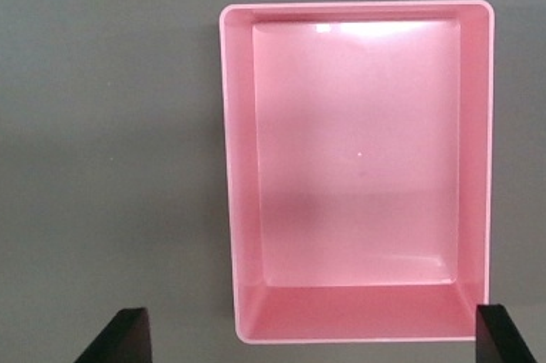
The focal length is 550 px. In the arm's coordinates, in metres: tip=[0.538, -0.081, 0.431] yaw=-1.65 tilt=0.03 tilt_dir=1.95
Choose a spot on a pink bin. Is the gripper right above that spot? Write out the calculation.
Pink bin: pixel (357, 104)
Where the gripper would land: (348, 117)
Error right in the picture ≈ 0.009 m
Error up in the picture ≈ 0.014 m
Picture right, in the arm's axes = (cos(yaw), sin(yaw)) = (cos(-1.65), sin(-1.65)) = (-0.079, -0.997)
Picture up, in the arm's axes = (-sin(yaw), cos(yaw)) = (0.997, -0.079)
Move = error right × picture right + error up × picture up = 0.009 × (-0.079, -0.997) + 0.014 × (0.997, -0.079) = (0.013, -0.010) m
New position = tip + move = (0.538, -0.081) + (0.013, -0.010) = (0.551, -0.091) m
Distance to move = √(0.013² + (-0.010)²) = 0.016 m
Lined up (within 0.02 m)? 0.016 < 0.02, so yes
